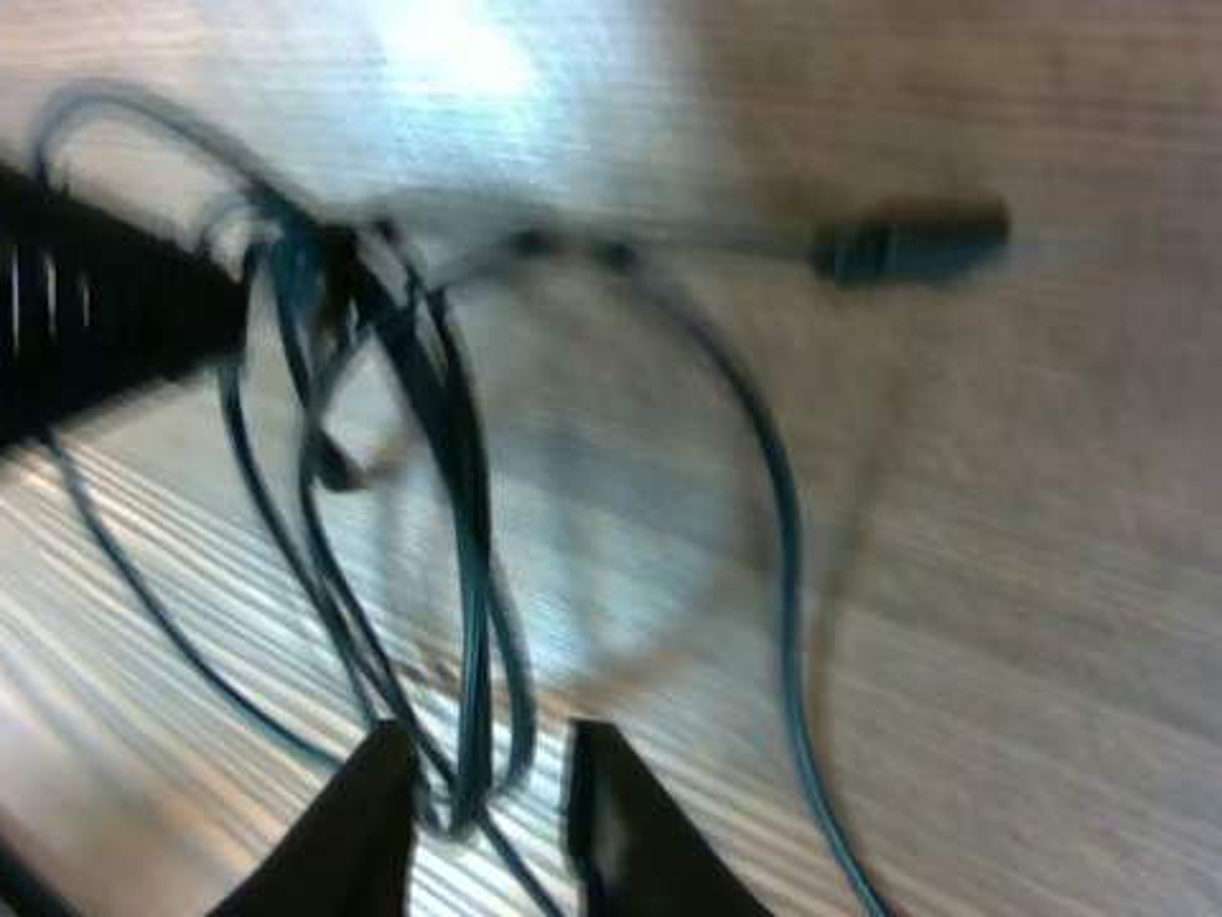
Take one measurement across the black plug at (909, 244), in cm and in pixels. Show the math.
Real span ≈ 1.2 cm
Endpoints: (907, 204), (912, 280)
Span in the image = √((912 - 907)² + (280 - 204)²) = 76 px
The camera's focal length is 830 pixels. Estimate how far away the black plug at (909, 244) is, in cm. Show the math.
Depth = focal length × real span / span in the image = 830 × 1.2 / 76 = 13.1 cm
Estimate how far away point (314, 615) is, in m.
0.238
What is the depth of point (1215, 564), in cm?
12.0
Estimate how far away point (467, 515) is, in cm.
19.1
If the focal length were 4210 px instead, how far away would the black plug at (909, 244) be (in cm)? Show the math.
Depth = focal length × real span / span in the image = 4210 × 1.2 / 76 = 66.5 cm
